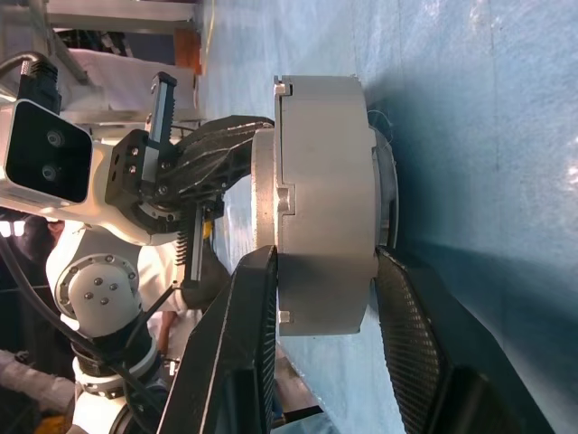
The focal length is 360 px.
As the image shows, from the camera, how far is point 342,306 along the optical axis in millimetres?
99

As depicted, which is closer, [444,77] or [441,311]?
[441,311]

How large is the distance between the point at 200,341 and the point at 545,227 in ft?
0.247

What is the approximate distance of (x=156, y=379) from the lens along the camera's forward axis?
0.295 metres

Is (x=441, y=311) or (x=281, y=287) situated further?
(x=281, y=287)

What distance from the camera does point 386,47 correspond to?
0.426 ft

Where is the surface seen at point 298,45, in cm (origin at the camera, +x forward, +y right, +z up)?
(22.5, 0.9, 10.8)

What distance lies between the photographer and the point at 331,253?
9.3cm

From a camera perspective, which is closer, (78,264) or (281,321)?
(281,321)

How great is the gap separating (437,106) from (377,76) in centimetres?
4.0

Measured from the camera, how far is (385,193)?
3.92 inches

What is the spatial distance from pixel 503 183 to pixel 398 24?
70mm

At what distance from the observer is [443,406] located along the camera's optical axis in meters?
0.061

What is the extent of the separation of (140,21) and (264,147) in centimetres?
92.6

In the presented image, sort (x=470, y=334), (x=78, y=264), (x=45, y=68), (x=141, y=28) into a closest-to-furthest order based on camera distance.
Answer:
(x=470, y=334) < (x=45, y=68) < (x=78, y=264) < (x=141, y=28)

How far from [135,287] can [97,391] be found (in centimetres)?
9.1

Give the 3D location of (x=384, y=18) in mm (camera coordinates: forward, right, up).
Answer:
(130, 36, 72)

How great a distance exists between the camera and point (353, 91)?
0.103 meters

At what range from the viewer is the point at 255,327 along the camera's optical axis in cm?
6.6

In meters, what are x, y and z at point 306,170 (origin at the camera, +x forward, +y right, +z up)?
(0.092, 0.006, 0.012)

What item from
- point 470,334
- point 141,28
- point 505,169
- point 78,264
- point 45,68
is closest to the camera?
point 470,334

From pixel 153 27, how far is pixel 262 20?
0.697 metres

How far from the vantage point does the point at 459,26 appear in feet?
0.309
